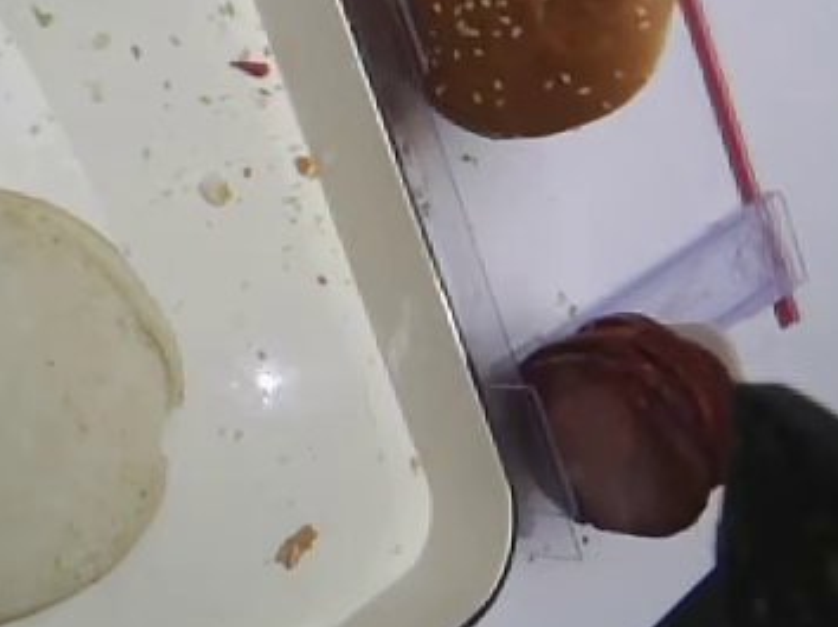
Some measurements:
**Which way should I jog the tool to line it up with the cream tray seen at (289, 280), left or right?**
Left

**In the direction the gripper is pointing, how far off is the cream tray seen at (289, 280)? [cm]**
About 17.9 centimetres

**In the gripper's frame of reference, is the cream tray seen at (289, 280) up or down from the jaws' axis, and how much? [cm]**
Down: 6.3 centimetres

